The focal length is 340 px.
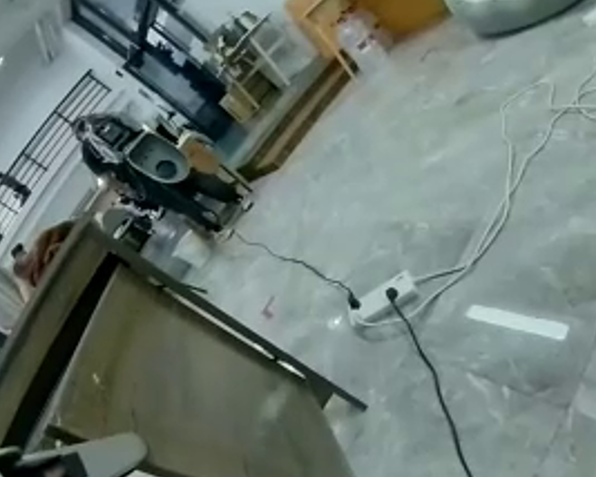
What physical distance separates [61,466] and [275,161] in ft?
9.784

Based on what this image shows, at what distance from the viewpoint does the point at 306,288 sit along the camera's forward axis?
1.376 metres

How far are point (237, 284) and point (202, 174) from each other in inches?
45.94

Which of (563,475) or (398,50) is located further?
(398,50)

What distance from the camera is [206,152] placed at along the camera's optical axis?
9.859 ft

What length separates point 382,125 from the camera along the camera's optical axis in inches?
76.62

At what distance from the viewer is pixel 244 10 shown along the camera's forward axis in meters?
3.980

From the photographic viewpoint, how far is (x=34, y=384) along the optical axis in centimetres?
42.7

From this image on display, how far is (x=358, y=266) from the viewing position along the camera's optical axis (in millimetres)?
1223

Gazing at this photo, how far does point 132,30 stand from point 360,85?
529.1cm

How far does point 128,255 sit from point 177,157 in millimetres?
1972

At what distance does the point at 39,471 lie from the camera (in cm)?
13.8

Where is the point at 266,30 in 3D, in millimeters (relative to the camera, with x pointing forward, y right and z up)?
(3789, -334, 2437)

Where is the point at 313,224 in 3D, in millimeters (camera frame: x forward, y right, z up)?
(1744, 79, 76)

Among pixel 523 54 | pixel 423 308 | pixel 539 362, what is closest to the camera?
pixel 539 362

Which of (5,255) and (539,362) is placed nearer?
(539,362)

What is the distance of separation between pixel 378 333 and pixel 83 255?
2.531 feet

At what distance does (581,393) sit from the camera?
0.466m

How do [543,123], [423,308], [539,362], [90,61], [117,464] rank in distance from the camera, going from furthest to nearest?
[90,61], [543,123], [423,308], [539,362], [117,464]

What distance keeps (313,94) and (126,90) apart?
5231 mm

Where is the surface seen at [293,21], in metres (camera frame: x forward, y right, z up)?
(3.663, -0.031, 2.462)

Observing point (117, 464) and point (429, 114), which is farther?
point (429, 114)

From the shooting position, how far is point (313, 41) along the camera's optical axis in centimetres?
372.5
